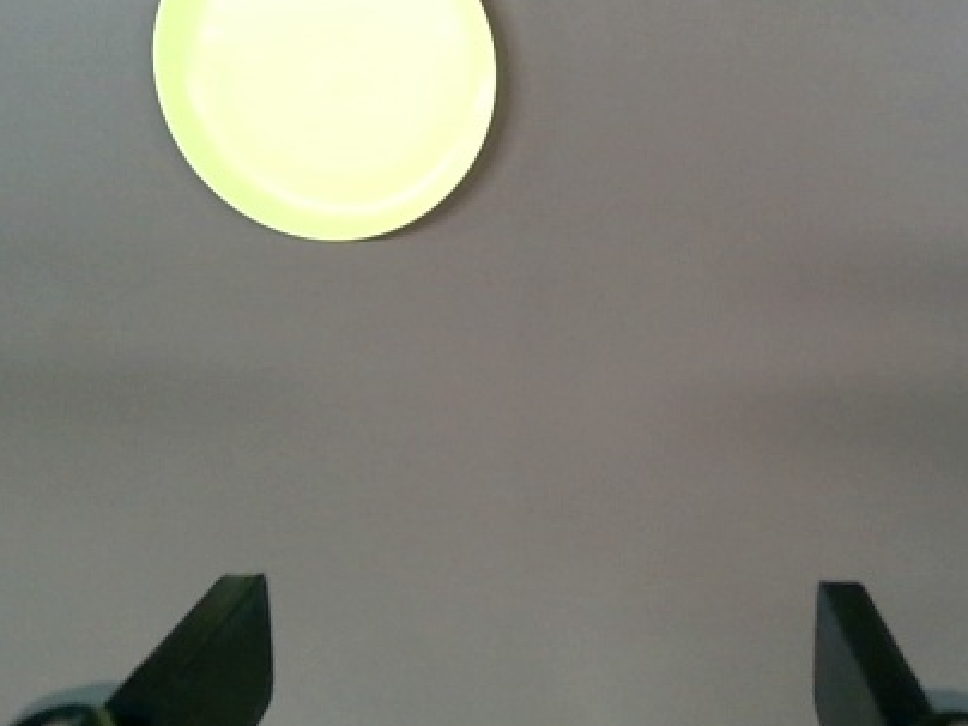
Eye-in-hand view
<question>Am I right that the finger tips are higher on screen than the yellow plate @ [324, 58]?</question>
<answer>No.</answer>
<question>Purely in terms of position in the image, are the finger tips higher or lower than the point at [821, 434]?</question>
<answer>In the image, the finger tips appear lower than the point at [821, 434].</answer>
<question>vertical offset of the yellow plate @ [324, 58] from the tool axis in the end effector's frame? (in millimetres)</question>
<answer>It's 133mm up in the gripper's frame.</answer>
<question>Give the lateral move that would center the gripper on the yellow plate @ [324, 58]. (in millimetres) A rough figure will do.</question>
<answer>About 145mm to the left, I think.</answer>
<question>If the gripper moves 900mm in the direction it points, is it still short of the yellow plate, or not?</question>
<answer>no</answer>
